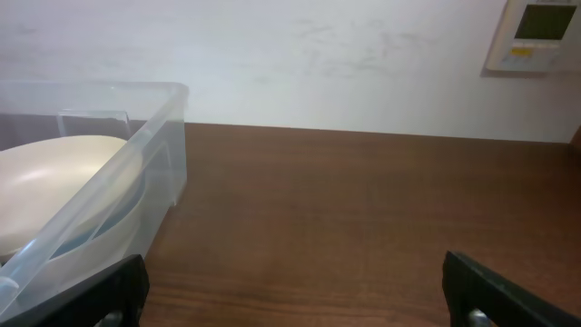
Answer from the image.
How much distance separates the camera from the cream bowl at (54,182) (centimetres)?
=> about 35.5 cm
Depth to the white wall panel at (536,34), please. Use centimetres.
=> about 49.0 cm
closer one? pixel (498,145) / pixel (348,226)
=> pixel (348,226)
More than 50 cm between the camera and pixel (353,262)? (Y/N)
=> N
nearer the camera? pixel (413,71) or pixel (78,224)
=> pixel (78,224)
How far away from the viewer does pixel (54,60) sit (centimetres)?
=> about 58.7 cm
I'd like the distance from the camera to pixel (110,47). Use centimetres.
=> about 56.9 cm
